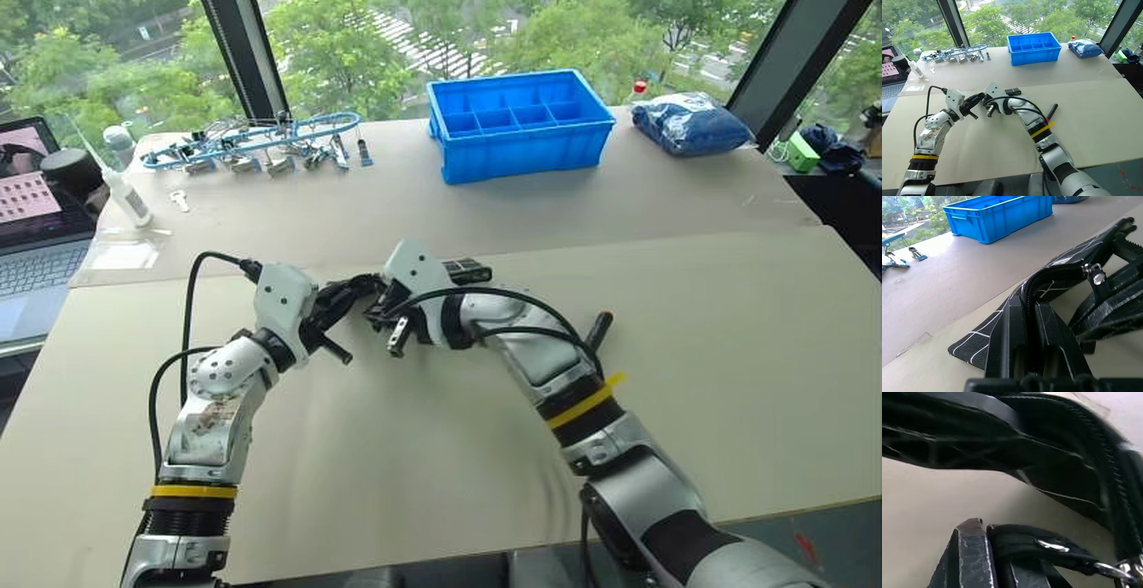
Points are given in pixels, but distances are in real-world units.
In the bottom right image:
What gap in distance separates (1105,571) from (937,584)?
3.6 centimetres

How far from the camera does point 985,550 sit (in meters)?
0.074

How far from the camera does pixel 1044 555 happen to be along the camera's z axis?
0.244 ft

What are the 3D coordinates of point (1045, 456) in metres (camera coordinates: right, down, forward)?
(0.009, -0.010, 0.099)

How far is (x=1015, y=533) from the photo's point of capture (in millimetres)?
82

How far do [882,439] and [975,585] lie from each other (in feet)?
0.183

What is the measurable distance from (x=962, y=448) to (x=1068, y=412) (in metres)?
0.031

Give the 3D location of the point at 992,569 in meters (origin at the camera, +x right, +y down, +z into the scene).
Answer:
(-0.004, 0.016, 0.069)

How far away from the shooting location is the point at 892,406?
9.0cm

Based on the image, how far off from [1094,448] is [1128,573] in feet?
0.112

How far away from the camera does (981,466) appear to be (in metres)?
0.102

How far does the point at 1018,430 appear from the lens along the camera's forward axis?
0.308 feet

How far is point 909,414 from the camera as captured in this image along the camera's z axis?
0.091 metres

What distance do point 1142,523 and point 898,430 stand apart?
0.219 feet

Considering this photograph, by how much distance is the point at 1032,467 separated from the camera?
0.335 feet

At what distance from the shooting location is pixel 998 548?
7.6 cm

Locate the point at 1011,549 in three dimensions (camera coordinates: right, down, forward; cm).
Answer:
(0.0, 1.3, 7.4)
